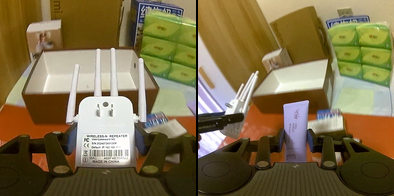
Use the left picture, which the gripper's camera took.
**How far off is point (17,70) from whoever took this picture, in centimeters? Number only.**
54.1

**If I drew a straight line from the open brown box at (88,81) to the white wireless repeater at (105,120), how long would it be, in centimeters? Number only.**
42.7

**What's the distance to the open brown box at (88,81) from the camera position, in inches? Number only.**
21.8

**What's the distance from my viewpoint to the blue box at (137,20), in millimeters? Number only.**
539

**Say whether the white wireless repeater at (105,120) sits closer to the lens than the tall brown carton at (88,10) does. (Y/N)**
Y

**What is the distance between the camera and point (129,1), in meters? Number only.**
0.589

